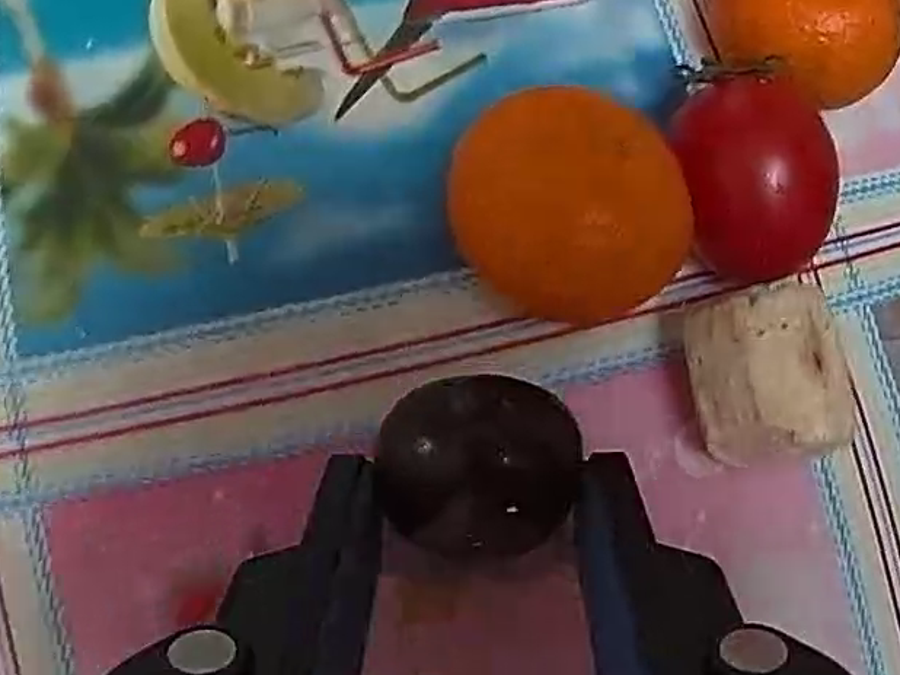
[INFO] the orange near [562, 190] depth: 11.9cm
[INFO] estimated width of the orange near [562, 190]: 3.5cm
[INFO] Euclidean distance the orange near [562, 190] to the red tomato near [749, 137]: 3.3cm
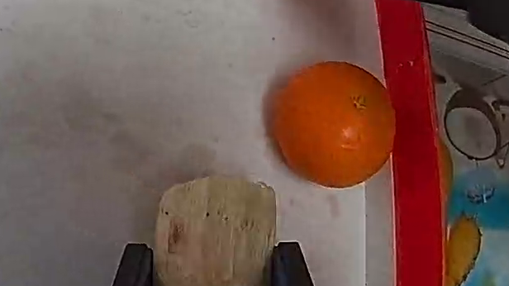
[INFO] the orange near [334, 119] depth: 13.0cm
